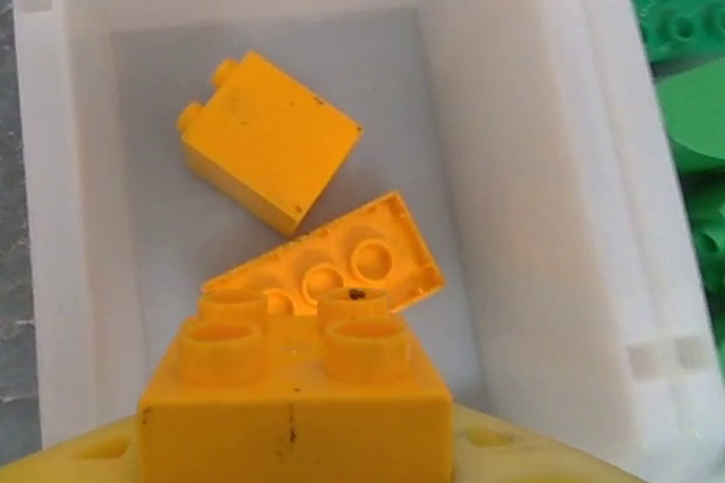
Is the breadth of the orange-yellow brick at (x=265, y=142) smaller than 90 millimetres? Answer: Yes.
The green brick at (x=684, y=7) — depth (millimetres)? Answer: 214 millimetres.
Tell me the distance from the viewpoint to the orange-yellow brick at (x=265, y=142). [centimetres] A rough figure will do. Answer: 18 centimetres.
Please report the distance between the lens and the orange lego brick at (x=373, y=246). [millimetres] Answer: 198 millimetres.
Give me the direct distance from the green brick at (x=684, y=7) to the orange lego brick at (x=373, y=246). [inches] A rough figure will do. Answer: 5 inches.
